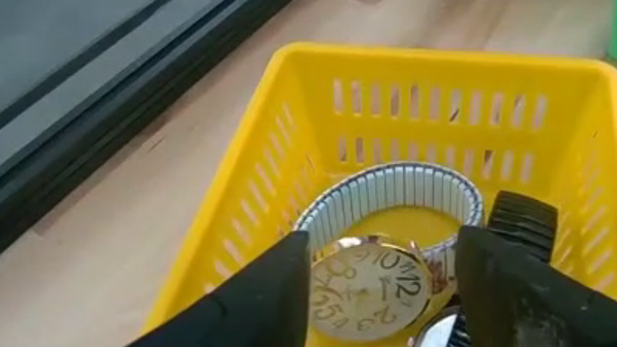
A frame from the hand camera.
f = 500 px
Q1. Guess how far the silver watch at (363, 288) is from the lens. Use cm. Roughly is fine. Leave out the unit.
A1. 15

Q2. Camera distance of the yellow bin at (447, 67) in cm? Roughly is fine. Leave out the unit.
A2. 16

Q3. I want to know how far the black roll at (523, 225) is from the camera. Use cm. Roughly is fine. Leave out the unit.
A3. 14

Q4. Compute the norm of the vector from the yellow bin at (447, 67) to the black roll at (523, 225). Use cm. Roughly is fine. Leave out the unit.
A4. 6

